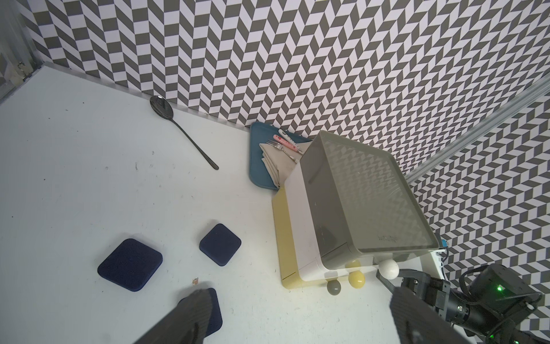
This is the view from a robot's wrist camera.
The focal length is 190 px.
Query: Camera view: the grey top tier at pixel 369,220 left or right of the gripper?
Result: Right
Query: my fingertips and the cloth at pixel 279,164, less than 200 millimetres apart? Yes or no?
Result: No
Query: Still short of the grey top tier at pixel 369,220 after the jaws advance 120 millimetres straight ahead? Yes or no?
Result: Yes
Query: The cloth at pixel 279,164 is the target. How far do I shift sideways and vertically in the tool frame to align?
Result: Left by 30 millimetres / down by 97 millimetres
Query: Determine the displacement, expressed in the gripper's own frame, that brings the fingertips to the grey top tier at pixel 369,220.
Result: Right by 115 millimetres / down by 85 millimetres / forward by 170 millimetres
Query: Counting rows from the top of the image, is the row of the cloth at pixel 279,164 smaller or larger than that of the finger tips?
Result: Smaller
